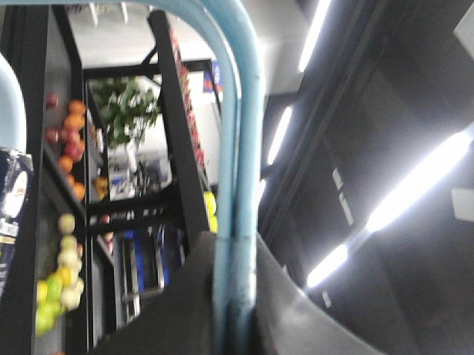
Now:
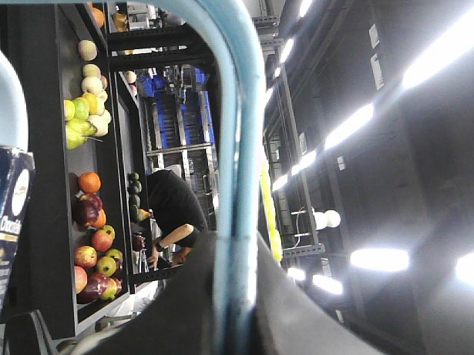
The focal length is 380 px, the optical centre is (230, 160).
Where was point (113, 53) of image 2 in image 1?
[92, 219]
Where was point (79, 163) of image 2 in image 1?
[47, 345]
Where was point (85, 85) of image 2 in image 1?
[60, 260]
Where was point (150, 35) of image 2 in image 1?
[129, 202]
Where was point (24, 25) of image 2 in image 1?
hidden
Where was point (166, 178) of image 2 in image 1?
hidden
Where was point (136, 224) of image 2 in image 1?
out of view
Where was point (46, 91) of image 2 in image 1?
[21, 282]
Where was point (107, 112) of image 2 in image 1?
[80, 282]
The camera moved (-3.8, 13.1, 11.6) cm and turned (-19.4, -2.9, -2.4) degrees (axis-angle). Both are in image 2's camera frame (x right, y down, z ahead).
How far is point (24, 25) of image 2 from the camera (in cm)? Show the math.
In image 1: hidden, so can't triangulate
Depth by eye ≈ 112.6 cm
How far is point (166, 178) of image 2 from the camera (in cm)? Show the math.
In image 1: hidden, so can't triangulate
Depth by eye ≈ 275.0 cm
